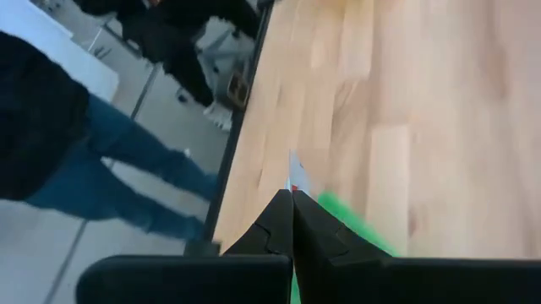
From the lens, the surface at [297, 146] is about 377 mm away.
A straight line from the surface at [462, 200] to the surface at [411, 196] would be 44 mm long.
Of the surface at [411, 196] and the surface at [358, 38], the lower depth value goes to the surface at [411, 196].
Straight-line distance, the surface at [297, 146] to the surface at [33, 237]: 2391 mm.
